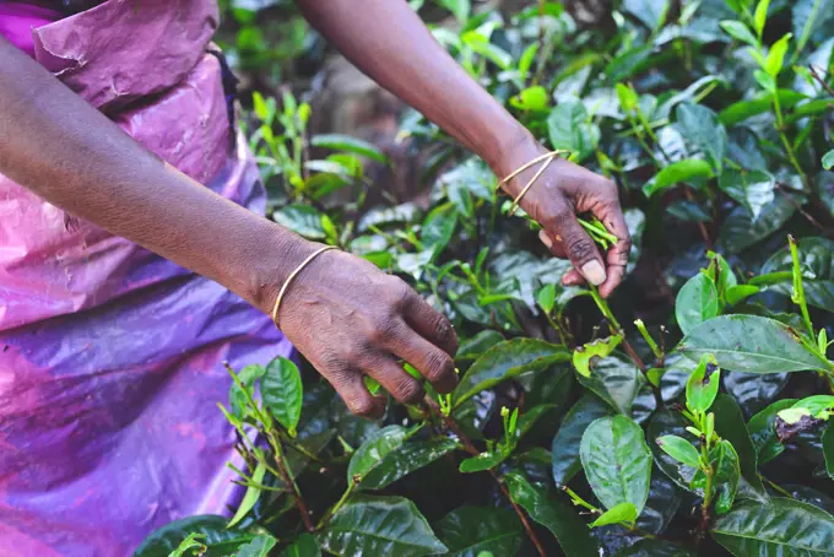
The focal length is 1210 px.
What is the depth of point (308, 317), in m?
0.76
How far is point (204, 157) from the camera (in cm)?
96.0
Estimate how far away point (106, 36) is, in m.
0.88
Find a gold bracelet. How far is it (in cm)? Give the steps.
Position in the image: (293, 276)
Opposite edges: (272, 322), (325, 245)
Size in pixels = sqrt((325 - 272)**2 + (322 - 245)**2) = 93 px
Actual size ~ 5.9 cm
Depth = focal length * actual size / size in pixels = 1210 * 5.9 / 93 = 76.8 cm
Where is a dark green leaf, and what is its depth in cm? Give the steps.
Position in the image: (752, 345)
Opposite edges: (683, 339), (827, 361)
Size in pixels = sqrt((827 - 683)**2 + (361 - 339)**2) = 146 px
Actual size ~ 9.0 cm
Depth = focal length * actual size / size in pixels = 1210 * 9.0 / 146 = 74.6 cm
